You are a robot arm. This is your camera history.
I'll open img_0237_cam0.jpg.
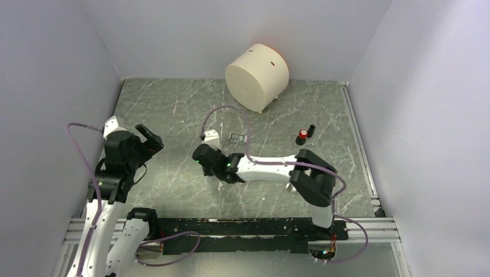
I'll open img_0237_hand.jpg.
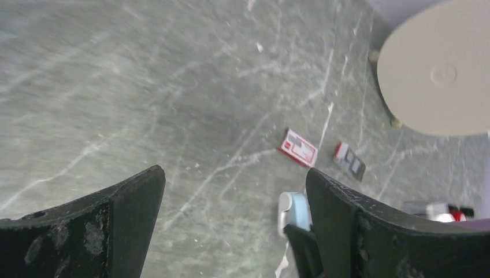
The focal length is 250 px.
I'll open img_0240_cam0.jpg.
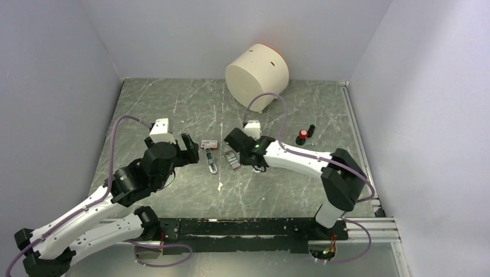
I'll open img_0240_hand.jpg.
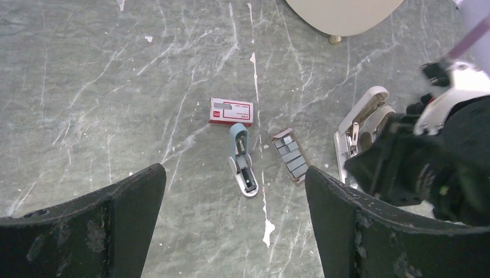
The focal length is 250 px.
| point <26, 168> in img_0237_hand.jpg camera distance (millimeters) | 268 |
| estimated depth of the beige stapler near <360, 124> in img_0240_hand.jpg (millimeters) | 413 |
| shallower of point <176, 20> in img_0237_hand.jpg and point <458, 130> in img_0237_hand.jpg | point <176, 20> in img_0237_hand.jpg |
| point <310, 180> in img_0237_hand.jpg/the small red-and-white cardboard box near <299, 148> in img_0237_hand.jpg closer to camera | point <310, 180> in img_0237_hand.jpg |
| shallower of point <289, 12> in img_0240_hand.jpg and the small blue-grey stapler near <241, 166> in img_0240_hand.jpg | small blue-grey stapler near <241, 166> in img_0240_hand.jpg |
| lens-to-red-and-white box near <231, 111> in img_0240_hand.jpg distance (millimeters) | 392 |
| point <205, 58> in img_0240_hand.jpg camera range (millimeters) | 424 |
